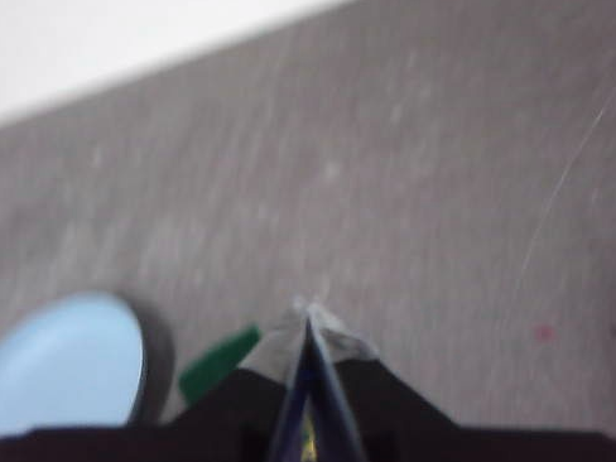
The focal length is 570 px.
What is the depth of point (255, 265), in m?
0.487
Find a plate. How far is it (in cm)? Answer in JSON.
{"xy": [41, 379], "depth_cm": 49.3}
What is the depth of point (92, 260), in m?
0.593
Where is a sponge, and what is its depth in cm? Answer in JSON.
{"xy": [217, 362], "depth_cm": 38.9}
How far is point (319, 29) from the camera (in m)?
0.721
